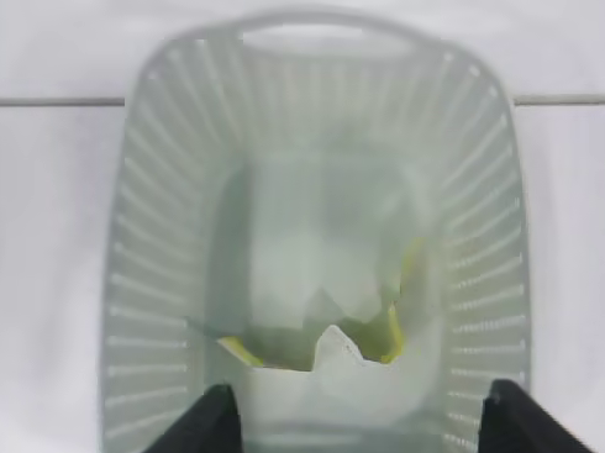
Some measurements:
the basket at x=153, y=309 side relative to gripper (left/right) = left
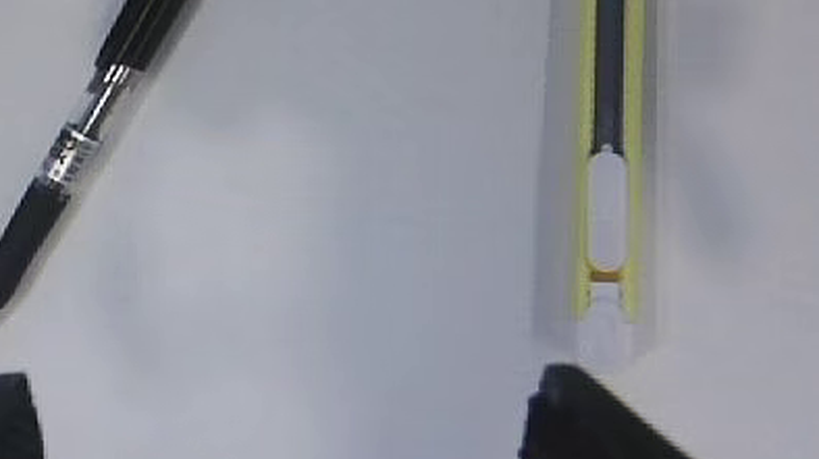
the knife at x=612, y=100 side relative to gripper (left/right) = right
